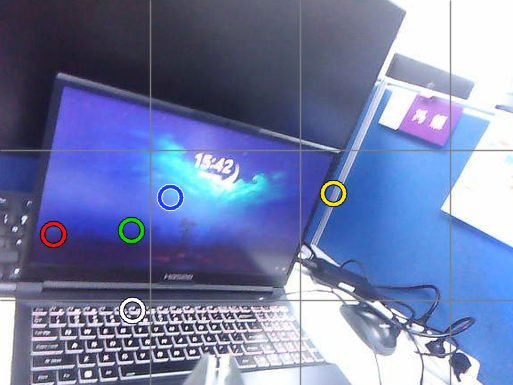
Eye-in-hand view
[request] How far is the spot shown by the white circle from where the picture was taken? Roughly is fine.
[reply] 471 mm.
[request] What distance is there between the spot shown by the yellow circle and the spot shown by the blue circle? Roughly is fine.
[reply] 644 mm.
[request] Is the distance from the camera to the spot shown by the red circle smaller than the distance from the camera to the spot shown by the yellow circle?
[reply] Yes.
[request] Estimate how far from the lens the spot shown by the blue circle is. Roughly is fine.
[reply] 479 mm.
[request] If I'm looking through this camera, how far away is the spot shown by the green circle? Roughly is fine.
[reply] 473 mm.
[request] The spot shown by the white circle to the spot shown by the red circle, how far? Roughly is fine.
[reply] 124 mm.
